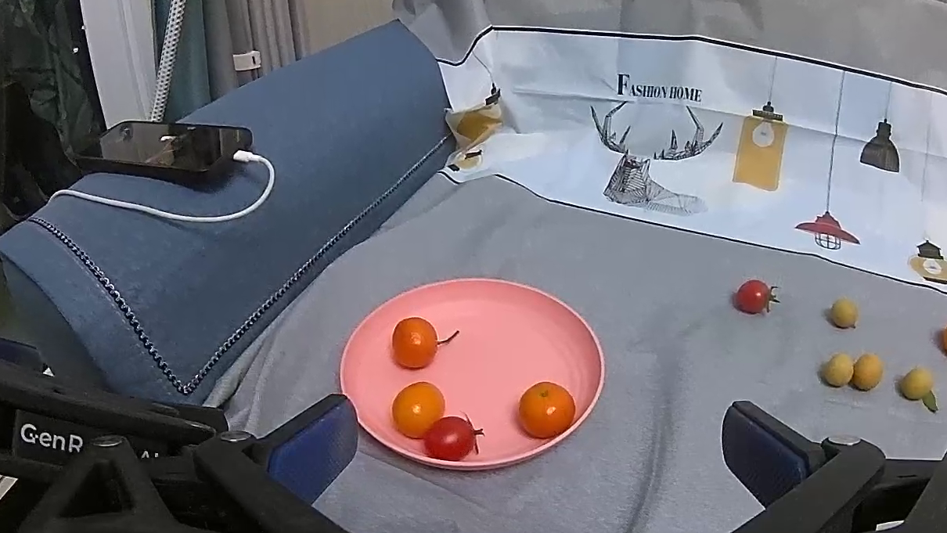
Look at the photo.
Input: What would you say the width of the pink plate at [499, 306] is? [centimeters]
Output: 20.1 cm
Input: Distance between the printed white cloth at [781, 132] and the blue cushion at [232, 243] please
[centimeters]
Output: 65.4 cm
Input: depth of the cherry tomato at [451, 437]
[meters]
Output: 0.374 m
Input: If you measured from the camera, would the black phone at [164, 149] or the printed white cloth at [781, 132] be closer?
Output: the black phone
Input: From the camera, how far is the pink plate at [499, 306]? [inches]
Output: 20.2 in
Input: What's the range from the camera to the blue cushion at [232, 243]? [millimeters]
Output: 414 mm
